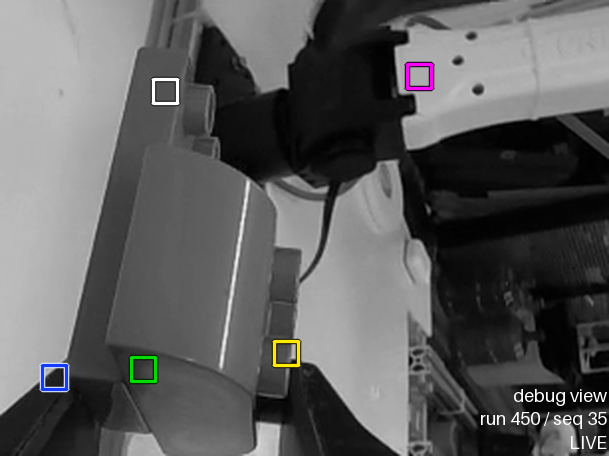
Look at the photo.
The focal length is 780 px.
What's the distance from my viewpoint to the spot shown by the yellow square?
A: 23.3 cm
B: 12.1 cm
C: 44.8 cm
B
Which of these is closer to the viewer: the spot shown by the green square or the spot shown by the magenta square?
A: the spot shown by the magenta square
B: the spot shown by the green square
B
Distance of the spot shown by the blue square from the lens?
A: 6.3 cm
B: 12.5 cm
B
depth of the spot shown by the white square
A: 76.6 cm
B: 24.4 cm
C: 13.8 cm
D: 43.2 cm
C
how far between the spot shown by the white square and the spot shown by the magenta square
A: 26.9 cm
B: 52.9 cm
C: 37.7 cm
C
